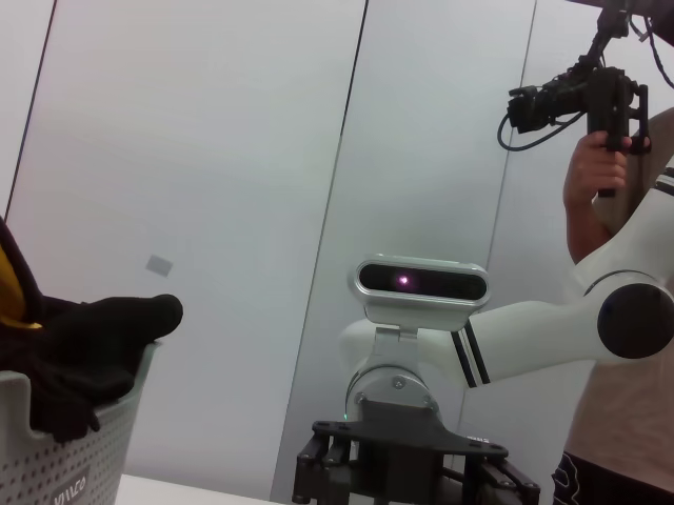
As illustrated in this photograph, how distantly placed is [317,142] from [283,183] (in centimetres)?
7.0

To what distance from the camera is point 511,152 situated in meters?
1.428

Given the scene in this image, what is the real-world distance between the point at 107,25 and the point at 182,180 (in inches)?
8.20

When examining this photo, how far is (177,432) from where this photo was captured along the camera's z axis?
798mm

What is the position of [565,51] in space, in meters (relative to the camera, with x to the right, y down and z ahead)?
(0.530, -0.463, 1.462)

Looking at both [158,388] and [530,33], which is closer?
[158,388]

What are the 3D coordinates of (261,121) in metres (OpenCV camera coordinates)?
(-0.088, -0.173, 0.826)

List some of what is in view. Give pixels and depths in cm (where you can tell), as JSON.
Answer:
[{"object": "box", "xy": [63, 453]}, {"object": "towel", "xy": [8, 289]}, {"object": "black fabric", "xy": [96, 337]}, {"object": "person", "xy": [621, 416], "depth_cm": 92.4}]

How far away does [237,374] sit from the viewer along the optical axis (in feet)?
2.661

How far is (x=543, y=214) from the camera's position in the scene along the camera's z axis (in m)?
1.424

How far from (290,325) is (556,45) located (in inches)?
40.14

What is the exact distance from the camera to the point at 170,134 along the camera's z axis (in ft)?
2.650

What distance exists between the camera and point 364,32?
1.407m

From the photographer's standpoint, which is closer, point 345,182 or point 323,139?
point 323,139

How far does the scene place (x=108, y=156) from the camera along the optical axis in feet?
2.607

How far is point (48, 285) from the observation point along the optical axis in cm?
77.5

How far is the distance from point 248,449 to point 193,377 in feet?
0.378
